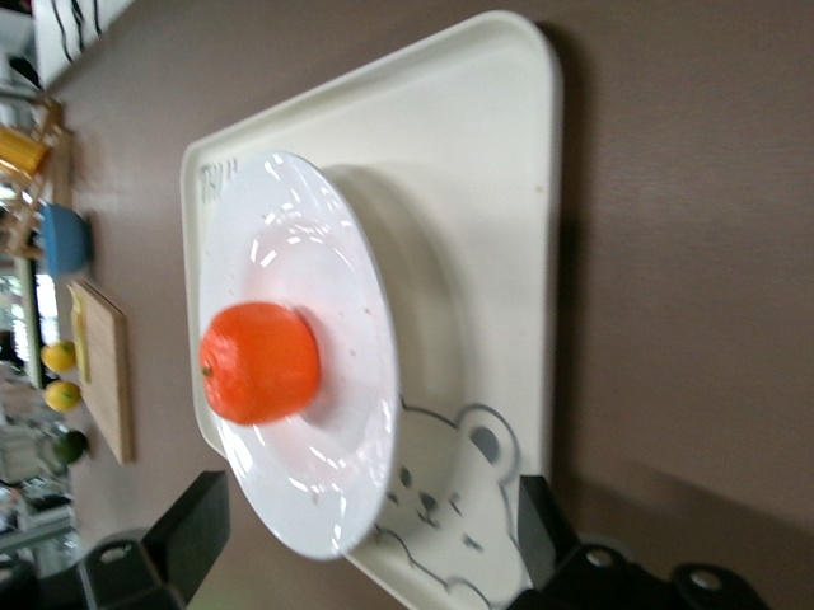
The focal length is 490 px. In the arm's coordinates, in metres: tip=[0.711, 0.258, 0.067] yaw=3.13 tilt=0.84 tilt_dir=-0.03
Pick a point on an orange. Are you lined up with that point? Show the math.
Orange: at (258, 359)
Where the gripper would land if it went straight down: (499, 435)
Error right in the image ≈ -0.127 m
Error up in the image ≈ 0.022 m
Image right, in the arm's axes = (cos(yaw), sin(yaw)) = (cos(3.13), sin(3.13)) = (-1.000, 0.012)
Image up, in the arm's axes = (-sin(yaw), cos(yaw)) = (-0.012, -1.000)
Move = error right × image right + error up × image up = -0.127 × (-1.000, 0.012) + 0.022 × (-0.012, -1.000) = (0.127, -0.024) m
New position = tip + move = (0.711, 0.258) + (0.127, -0.024) = (0.838, 0.234) m
Length of the move = √(0.127² + (-0.024)²) = 0.129 m
Lined up (within 0.02 m)? 0.129 ≥ 0.02, so no
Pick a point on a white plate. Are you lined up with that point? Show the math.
White plate: at (286, 244)
Where the gripper would land if it went straight down: (499, 435)
Error right in the image ≈ -0.146 m
Error up in the image ≈ 0.084 m
Image right, in the arm's axes = (cos(yaw), sin(yaw)) = (cos(3.13), sin(3.13)) = (-1.000, 0.012)
Image up, in the arm's axes = (-sin(yaw), cos(yaw)) = (-0.012, -1.000)
Move = error right × image right + error up × image up = -0.146 × (-1.000, 0.012) + 0.084 × (-0.012, -1.000) = (0.145, -0.086) m
New position = tip + move = (0.711, 0.258) + (0.145, -0.086) = (0.856, 0.172) m
Length of the move = √(0.145² + (-0.086)²) = 0.169 m
Lined up (within 0.02 m)? 0.169 ≥ 0.02, so no
